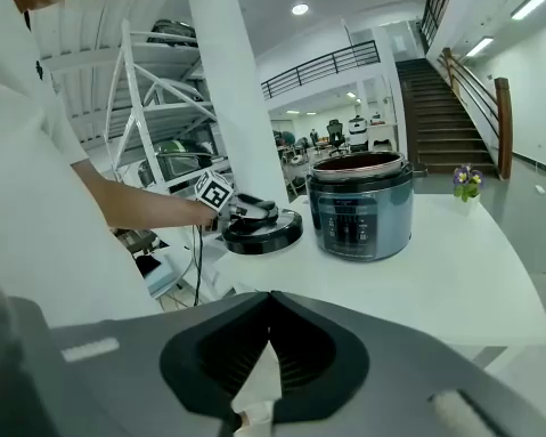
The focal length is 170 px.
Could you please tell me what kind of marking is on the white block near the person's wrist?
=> It has a black and white square marker pattern, similar to a simple QR code.
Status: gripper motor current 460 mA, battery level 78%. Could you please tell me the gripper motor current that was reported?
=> The reported gripper motor current is 460 mA.
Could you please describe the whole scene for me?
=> A rice cooker or similar electric pot stands open on a white table, while a person in a white top reaches out with a device on their hand towards a round black lid. A small pot of flowers is also on the table, and a black gripper is visible at the bottom of the view. Behind them are white metal shelves, a white pillar, a staircase with a wooden handrail and a bright room with various equipment.
Tell me how far into the scene the cooker at column 361, row 205 sits, measured from the camera. Report lengths in cm. Answer in JSON.
=> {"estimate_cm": 28.3}
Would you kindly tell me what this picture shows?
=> It shows a gripper's view of a white table with an open electric cooker on it, as a person beside it handles a round black lid in a large, bright indoor space.
